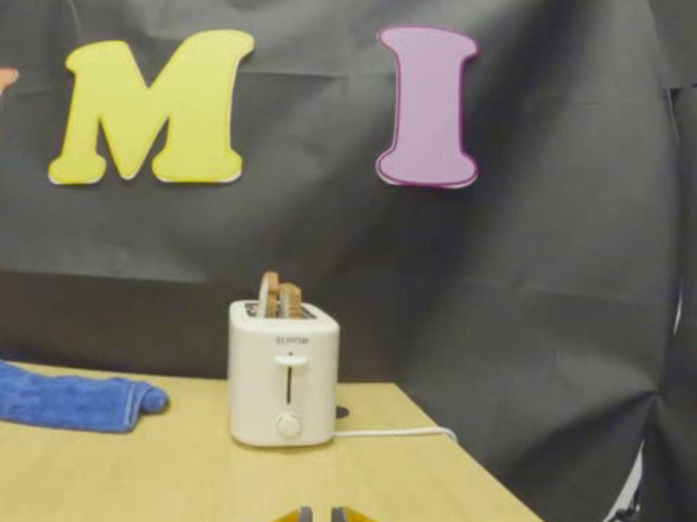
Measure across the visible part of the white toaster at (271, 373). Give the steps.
True span ≈ 12.0 cm
Edges: (227, 373), (335, 375)
Span in the image = √((335 - 227)² + (375 - 373)²) = 108 px
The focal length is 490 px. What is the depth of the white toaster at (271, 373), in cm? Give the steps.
Distance = focal length × true span / span in the image = 490 × 12.0 / 108 = 54.4 cm
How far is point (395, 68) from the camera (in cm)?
62.9
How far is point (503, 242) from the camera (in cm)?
69.6
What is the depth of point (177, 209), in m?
0.704
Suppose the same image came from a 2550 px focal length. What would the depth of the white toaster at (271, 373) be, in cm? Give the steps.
Distance = focal length × true span / span in the image = 2550 × 12.0 / 108 = 283.3 cm
